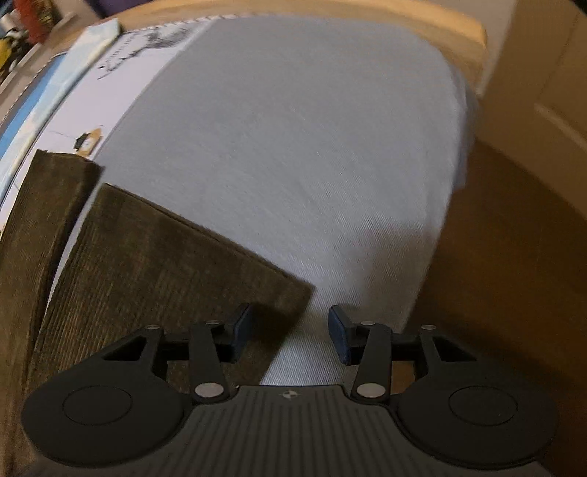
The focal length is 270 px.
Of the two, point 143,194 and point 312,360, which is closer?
point 312,360

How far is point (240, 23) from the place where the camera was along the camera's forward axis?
301 mm

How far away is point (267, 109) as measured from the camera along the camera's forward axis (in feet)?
0.748

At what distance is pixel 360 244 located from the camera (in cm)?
18.1

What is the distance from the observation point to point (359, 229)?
7.24 inches

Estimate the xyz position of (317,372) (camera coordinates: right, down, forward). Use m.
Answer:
(0.014, 0.080, 0.163)

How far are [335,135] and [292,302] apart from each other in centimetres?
13.6

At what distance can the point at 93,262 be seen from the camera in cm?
20.9

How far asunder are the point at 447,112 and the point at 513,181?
73.3cm

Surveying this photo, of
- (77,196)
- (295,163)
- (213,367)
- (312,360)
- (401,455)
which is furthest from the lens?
(77,196)

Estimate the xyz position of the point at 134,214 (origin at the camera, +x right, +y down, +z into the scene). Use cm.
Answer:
(-14.5, -3.0, 21.3)

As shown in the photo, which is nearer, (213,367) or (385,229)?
(213,367)

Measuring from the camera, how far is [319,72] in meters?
0.234

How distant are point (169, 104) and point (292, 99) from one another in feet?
0.497

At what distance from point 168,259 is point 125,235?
58mm

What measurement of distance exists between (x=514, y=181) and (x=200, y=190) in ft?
3.044

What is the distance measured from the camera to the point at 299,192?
197 millimetres

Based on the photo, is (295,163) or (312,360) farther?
(295,163)

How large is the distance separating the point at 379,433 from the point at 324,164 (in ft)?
0.616

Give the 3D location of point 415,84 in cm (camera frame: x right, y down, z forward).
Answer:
(11.9, -16.1, 21.5)

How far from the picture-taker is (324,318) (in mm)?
171

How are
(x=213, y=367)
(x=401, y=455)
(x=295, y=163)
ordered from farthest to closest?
1. (x=295, y=163)
2. (x=213, y=367)
3. (x=401, y=455)

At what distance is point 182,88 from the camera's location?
0.879 feet
